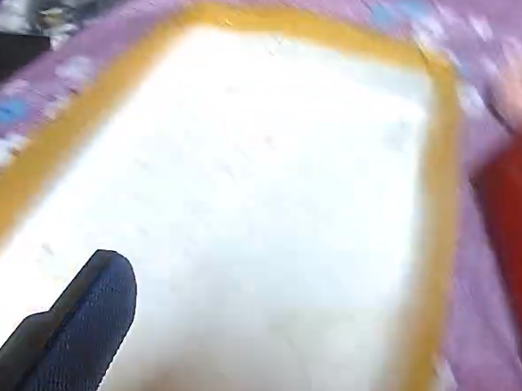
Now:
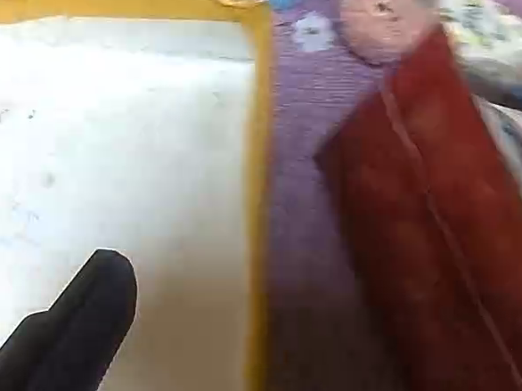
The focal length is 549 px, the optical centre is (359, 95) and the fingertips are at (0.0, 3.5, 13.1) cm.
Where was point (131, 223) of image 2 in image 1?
[328, 182]
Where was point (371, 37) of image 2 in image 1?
[514, 104]
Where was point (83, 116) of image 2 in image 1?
[295, 106]
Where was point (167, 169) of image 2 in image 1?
[360, 153]
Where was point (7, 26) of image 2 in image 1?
[237, 32]
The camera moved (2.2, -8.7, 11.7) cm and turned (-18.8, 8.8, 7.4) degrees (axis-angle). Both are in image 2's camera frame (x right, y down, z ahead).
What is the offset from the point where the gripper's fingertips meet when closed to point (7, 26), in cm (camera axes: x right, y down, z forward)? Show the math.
Same point in image 1: (237, 32)
Lens distortion: too large to triangulate
Depth by eye ≈ 24.1 cm
Right of the camera ≈ -18.3 cm
Down from the camera ≈ -3.6 cm
Offset = (right, down, depth) - fingertips = (-18.3, -3.6, 24.1) - (0.0, 3.5, 13.1) = (-18.3, -7.1, 11.0) cm
Between the fingers? no
